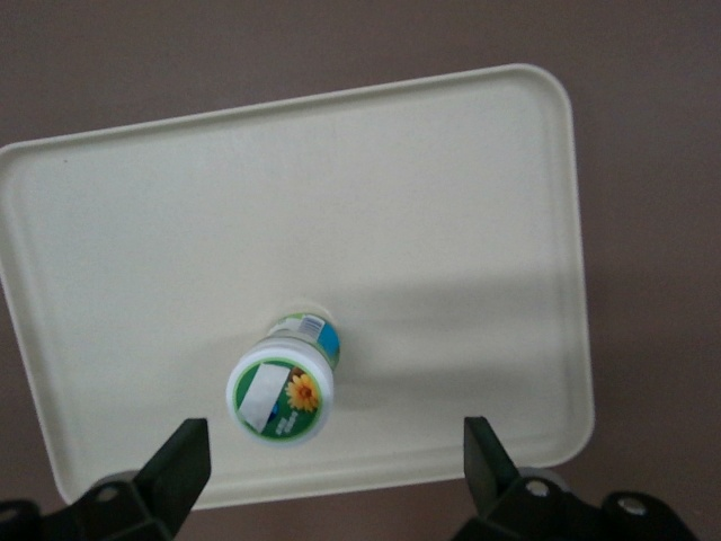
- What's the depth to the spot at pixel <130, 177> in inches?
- around 11.3 inches
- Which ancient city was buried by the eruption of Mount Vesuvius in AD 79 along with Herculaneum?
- Pompeii was buried in that eruption.
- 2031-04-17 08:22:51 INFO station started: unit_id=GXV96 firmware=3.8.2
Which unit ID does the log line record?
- GXV96
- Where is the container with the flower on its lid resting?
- It is standing on the pale tray.
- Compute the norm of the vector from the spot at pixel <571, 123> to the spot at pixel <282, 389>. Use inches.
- around 9.5 inches
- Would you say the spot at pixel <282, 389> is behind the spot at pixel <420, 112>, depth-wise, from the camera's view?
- no
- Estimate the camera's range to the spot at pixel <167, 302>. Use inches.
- around 11.8 inches
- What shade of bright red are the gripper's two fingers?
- They aren't red; they're black.
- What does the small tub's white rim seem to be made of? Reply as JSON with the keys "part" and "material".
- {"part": "white rim", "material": "plastic"}
